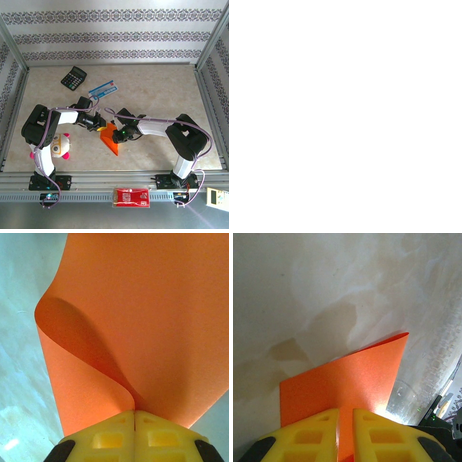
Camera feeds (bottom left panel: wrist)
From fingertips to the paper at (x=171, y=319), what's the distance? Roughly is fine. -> 5 cm
